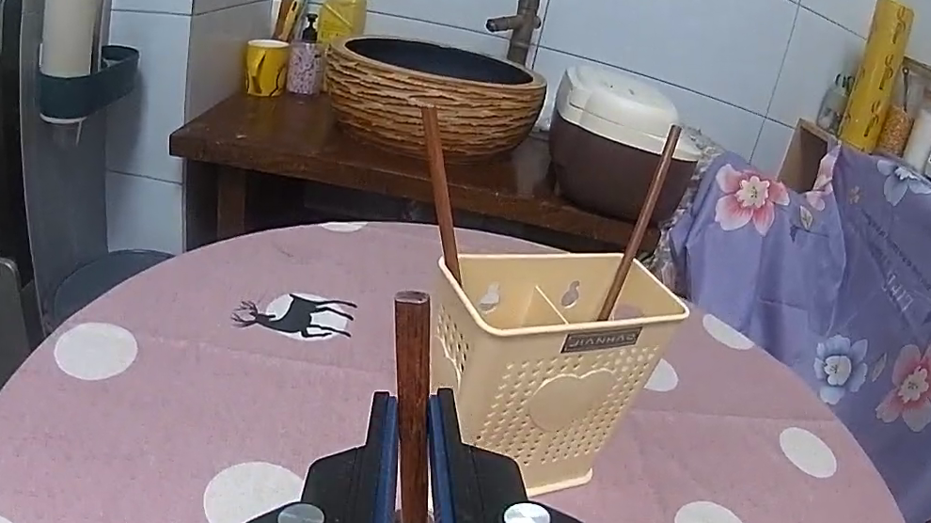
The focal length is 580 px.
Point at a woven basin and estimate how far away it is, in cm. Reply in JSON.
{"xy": [377, 81], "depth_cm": 83.5}
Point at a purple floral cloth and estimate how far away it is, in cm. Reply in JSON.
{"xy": [863, 332], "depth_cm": 82.6}
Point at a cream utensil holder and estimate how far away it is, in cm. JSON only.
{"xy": [544, 378], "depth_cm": 30.1}
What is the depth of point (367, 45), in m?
1.04
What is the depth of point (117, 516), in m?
0.29
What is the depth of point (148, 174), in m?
0.95
